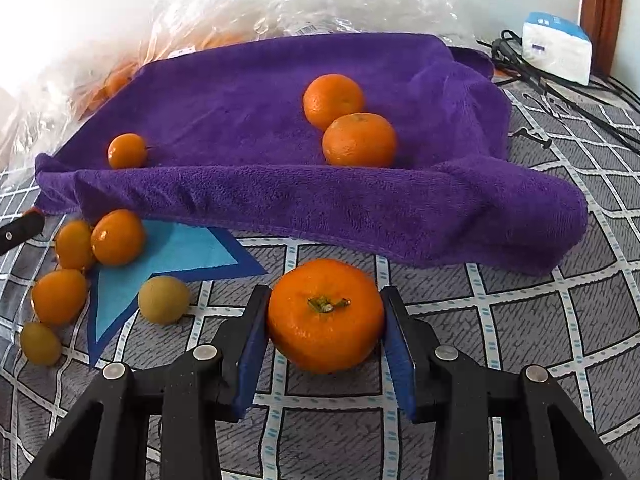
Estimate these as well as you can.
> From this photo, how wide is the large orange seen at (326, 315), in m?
around 0.037 meters
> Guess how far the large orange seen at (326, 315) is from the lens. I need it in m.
around 0.092 meters
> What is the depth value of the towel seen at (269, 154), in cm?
around 19.9 centimeters
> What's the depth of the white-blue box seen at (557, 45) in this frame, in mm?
around 239 millimeters
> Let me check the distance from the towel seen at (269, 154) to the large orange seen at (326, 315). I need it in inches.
around 5.2 inches
